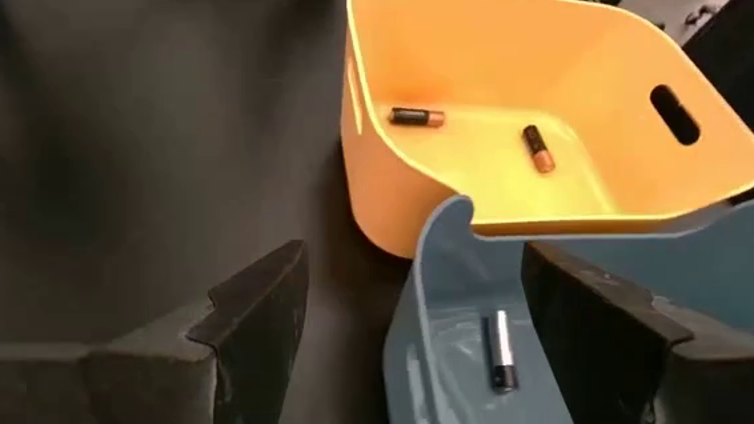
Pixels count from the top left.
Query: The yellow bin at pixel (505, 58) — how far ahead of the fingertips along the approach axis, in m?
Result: 0.309 meters or so.
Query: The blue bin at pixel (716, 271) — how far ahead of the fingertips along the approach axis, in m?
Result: 0.161 meters or so.
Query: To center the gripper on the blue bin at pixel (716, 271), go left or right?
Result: From what I can see, right.
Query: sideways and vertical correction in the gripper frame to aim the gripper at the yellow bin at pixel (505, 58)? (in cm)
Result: You'd move 10.9 centimeters right and 2.7 centimeters up.
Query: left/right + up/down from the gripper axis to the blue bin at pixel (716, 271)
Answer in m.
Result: Shift 0.227 meters right and 0.103 meters down.
